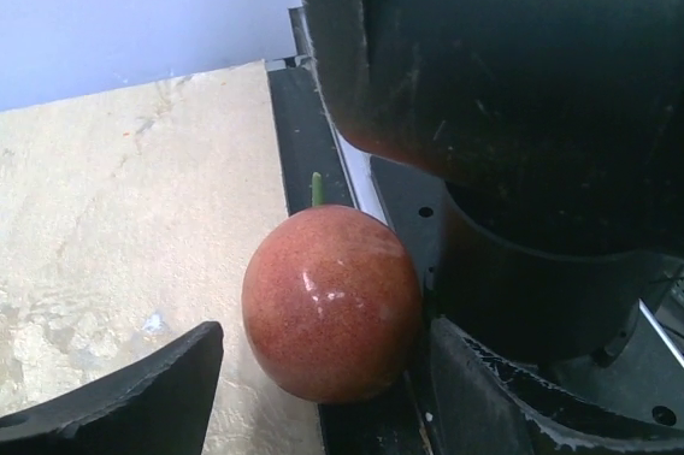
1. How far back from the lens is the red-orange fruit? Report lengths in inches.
4.9 inches
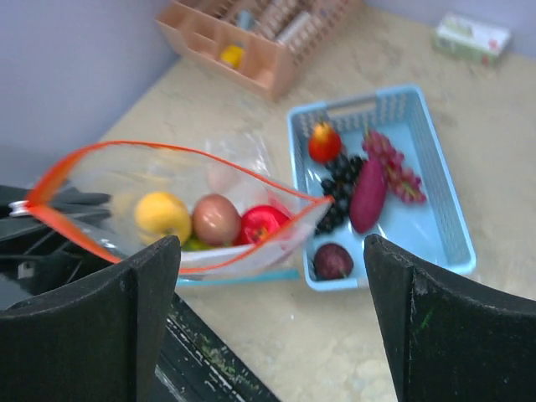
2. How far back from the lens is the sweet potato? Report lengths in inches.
19.1 inches
